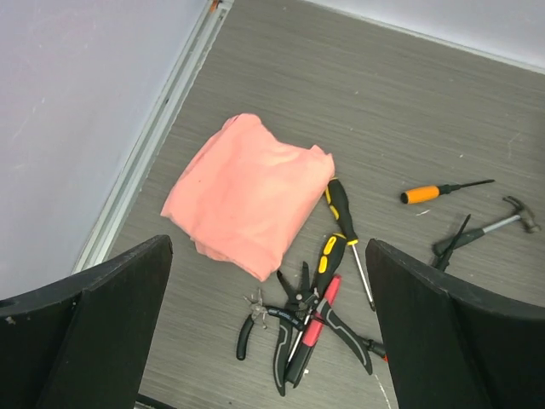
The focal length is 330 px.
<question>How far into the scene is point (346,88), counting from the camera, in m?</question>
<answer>0.574</answer>
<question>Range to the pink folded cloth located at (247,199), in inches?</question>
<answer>18.9</answer>
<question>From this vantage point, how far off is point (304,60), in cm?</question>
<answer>58.9</answer>
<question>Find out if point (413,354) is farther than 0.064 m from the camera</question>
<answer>Yes.</answer>
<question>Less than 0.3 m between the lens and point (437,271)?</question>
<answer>Yes.</answer>
